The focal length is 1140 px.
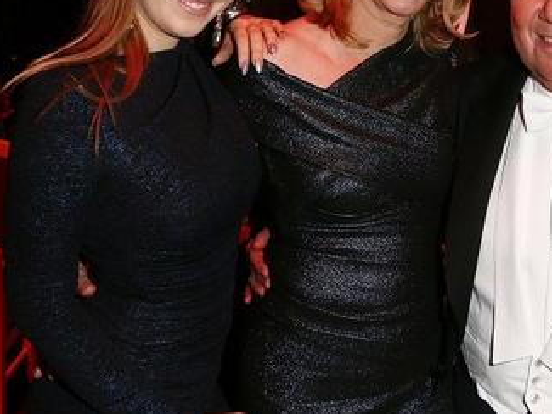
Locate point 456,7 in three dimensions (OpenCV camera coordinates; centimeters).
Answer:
(36, -40, 223)

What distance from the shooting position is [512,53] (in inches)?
87.4

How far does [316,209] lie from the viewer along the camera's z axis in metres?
2.12

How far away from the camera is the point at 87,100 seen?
5.47 feet

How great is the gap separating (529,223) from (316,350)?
547 millimetres

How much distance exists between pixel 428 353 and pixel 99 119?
86cm

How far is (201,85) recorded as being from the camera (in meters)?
1.90

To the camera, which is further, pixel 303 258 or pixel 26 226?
pixel 303 258

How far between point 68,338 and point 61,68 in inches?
15.6

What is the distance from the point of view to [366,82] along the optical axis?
2.17 m

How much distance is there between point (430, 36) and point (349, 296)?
21.2 inches

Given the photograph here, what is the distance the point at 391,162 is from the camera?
209 cm

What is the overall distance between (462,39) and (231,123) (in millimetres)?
606

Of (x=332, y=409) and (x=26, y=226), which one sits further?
(x=332, y=409)

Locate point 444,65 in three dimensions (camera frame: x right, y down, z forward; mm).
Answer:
(329, -278, 2208)

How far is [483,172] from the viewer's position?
187 centimetres

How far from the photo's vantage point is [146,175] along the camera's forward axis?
1.72m

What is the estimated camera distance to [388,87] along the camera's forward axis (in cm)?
217

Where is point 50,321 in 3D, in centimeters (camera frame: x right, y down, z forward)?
(-33, 17, 169)

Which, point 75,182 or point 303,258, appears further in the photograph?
point 303,258

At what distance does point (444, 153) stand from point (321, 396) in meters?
0.52
